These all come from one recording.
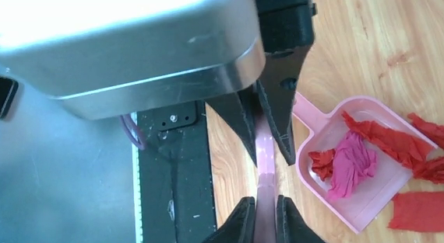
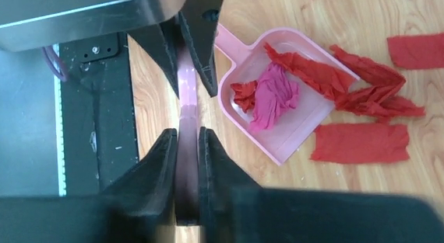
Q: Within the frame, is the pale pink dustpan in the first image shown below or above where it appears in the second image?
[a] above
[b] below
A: [b] below
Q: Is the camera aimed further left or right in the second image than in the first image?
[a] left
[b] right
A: [b] right
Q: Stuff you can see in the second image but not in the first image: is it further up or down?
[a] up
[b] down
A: [b] down
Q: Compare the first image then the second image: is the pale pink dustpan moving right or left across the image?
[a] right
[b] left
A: [b] left
